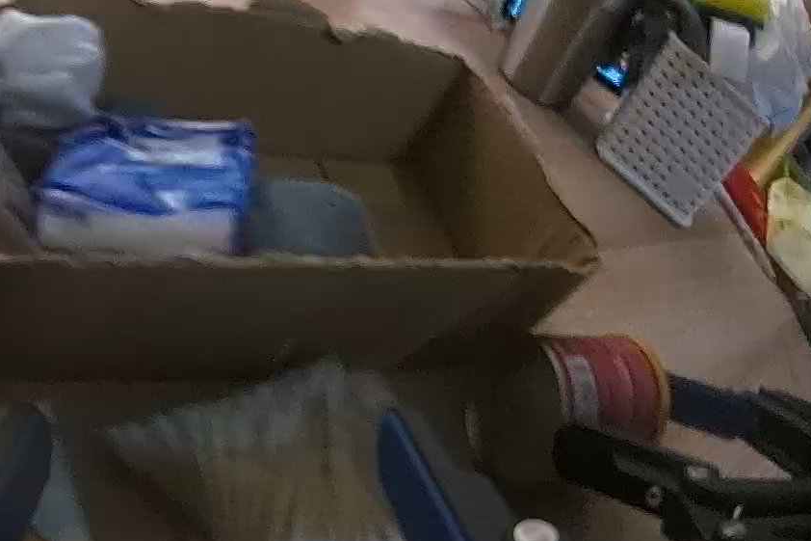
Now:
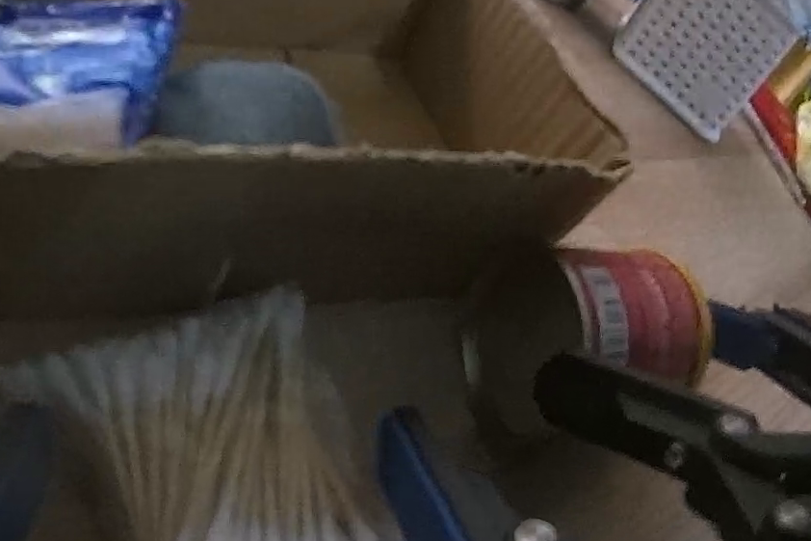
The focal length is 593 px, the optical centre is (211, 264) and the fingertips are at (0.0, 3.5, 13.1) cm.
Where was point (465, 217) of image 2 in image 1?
[471, 308]
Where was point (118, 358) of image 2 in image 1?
[211, 416]
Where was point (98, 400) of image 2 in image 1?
[196, 448]
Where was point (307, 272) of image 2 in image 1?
[345, 347]
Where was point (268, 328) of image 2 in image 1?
[320, 392]
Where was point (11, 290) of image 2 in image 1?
[125, 356]
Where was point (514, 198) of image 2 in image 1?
[507, 293]
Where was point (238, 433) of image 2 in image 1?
[303, 472]
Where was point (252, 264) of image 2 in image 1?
[306, 342]
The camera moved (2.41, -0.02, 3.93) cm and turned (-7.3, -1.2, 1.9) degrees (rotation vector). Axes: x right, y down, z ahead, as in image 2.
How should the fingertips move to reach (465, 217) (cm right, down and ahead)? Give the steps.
Same point in image 1: (471, 308)
Lens distortion: too large to triangulate
Depth ≈ 12.8 cm
Right of the camera ≈ 5.9 cm
Down from the camera ≈ -1.1 cm
From the fingertips = (right, down, depth) - fingertips = (5.9, -1.1, 12.8) - (0.0, 3.5, 13.1) = (5.9, -4.6, -0.3) cm
Is that point where the fingertips would close? no
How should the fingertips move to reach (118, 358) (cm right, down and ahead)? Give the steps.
Same point in image 1: (211, 416)
Lens distortion: small
Corrected for the turn = (211, 416) rotated by (7.3, 1.2, -1.9) degrees = (227, 337)
Parallax in x = 227 - 118 = 109 px
Pixels from centre = 227 - 211 = 16 px
Depth = (focal length × move right - pixels from centre × move ahead) / parallax = (593 × 2.41 - 16 × 3.93) / 109 = (1429.13 - 62.88) / 109 = 1366.25 / 109 = 12.5 cm
Right of the camera = (x - centre x) × depth / focal length = (118 - 211) × 12.5 / 593 = -2.0 cm
Down from the camera = (y - centre y) × depth / focal length = (358 - 264) × 12.5 / 593 = 2.0 cm
From the fingertips = (right, down, depth) - fingertips = (-2.0, 2.0, 12.5) - (0.0, 3.5, 13.1) = (-2.0, -1.5, -0.6) cm
Is that point where the fingertips would close? maybe
